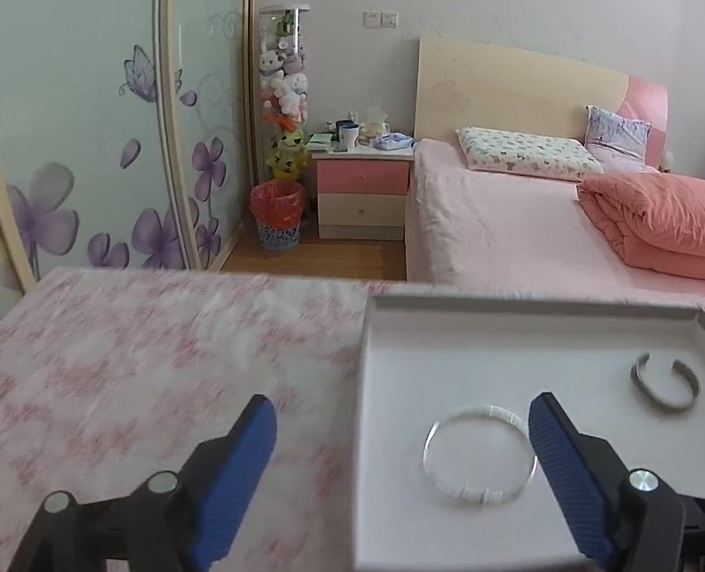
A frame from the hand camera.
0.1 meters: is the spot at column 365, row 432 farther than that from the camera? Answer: yep
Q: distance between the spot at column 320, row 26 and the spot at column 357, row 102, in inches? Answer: Best guess: 18.4 inches.
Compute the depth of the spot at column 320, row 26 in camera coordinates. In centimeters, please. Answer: It's about 178.4 centimeters away.
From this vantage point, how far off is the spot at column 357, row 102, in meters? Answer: Around 1.993 meters.
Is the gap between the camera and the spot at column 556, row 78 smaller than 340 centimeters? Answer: yep
